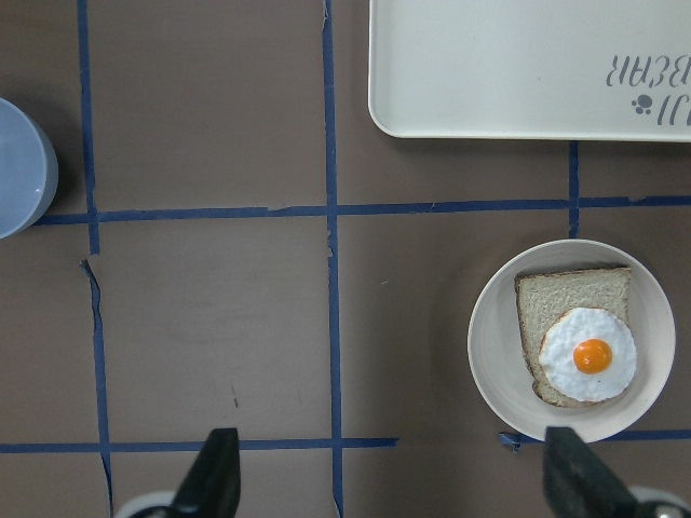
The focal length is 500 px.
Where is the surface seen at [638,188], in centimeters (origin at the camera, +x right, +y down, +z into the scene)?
(28.7, -7.2, 49.4)

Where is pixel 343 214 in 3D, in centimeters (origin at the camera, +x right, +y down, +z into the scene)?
(-0.5, -4.7, 49.9)

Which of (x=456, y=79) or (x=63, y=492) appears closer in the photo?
(x=456, y=79)

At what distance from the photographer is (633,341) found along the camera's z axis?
479mm

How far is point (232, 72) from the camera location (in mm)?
491

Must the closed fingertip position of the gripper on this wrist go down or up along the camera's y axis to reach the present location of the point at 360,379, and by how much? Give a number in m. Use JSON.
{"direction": "down", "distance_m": 0.063}

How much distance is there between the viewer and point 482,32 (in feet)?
1.586

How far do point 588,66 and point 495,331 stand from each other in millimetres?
274

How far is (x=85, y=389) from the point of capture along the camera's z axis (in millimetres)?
513

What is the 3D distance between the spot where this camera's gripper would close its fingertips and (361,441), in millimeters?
375

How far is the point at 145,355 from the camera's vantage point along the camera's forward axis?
510mm

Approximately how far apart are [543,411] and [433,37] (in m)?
0.383

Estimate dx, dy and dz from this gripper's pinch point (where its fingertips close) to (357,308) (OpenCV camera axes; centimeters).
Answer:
(-0.3, -1.0, 34.4)

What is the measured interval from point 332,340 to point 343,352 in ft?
0.056

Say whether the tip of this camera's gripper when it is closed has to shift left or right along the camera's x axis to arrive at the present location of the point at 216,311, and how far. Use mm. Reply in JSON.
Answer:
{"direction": "left", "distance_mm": 146}

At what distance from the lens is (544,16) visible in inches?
18.98

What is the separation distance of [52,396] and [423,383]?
381 millimetres

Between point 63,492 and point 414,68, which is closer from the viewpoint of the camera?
point 414,68

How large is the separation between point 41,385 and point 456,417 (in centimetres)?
42.6

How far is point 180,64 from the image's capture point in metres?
0.491

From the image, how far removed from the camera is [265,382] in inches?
20.10

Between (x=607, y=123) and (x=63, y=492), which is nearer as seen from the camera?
(x=607, y=123)

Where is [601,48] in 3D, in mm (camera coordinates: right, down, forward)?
(245, -206, 484)

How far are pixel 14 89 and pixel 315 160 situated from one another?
307 millimetres

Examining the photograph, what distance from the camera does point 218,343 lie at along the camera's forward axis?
0.508 m
